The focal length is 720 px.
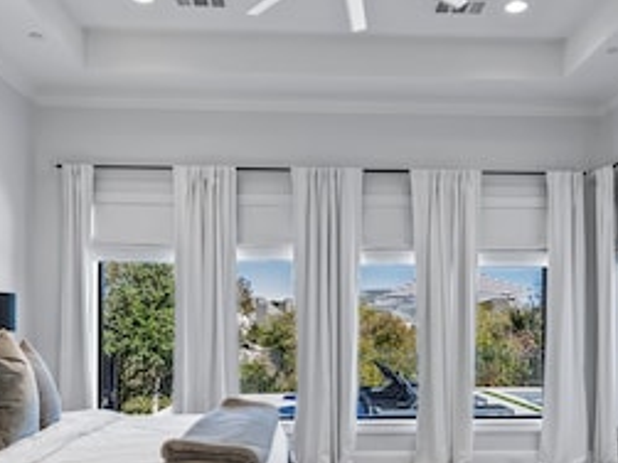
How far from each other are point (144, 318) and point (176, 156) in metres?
1.42

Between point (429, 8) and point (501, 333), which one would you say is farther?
point (501, 333)

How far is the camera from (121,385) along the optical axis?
6.21m

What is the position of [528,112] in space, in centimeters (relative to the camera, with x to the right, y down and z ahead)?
(192, -101, 637)

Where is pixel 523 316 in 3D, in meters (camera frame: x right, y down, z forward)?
(1.94, 0.78, 6.35)

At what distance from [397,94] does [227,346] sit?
251cm

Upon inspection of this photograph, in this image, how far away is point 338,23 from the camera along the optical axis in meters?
5.53

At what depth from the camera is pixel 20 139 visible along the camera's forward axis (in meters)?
6.01

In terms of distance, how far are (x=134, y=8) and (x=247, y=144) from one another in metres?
1.42

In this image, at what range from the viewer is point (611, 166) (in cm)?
599

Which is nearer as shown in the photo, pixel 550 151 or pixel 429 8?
pixel 429 8

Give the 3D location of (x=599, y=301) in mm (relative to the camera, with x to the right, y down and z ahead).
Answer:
(2487, 610, 6009)

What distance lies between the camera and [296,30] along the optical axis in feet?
18.6

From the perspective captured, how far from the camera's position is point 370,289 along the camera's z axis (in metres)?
6.32

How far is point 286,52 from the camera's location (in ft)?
18.9

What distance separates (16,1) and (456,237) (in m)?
3.65

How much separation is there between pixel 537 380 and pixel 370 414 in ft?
5.06

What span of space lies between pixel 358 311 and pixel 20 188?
9.56ft

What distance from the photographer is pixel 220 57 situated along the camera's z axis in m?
5.77

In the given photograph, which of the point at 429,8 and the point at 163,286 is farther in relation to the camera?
the point at 163,286

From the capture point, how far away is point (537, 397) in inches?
244
